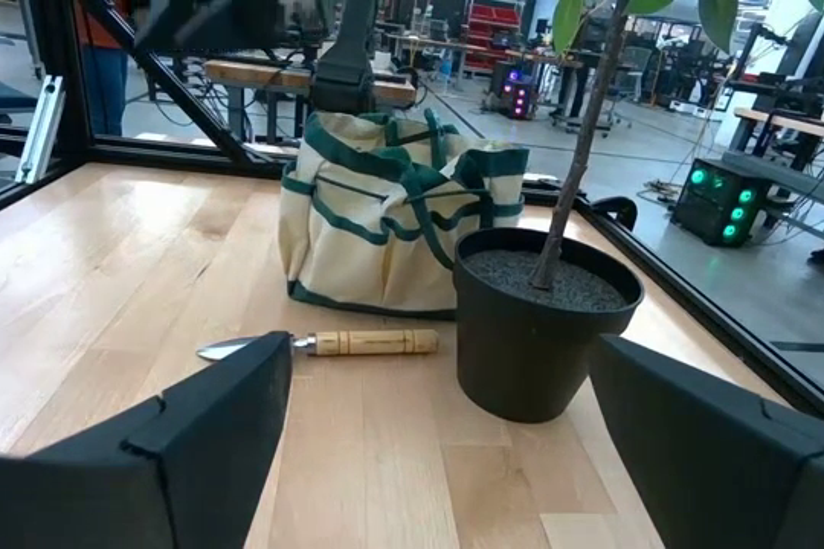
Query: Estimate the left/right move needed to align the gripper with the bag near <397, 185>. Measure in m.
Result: left by 0.014 metres
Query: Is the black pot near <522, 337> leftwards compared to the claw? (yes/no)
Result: no
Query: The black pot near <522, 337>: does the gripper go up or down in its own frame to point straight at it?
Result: down
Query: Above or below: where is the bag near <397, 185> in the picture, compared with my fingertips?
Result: above
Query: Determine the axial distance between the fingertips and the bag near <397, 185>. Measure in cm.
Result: roughly 25.6 centimetres
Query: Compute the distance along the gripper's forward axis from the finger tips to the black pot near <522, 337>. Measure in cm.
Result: roughly 15.9 centimetres
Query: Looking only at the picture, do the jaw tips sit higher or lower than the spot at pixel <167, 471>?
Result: higher
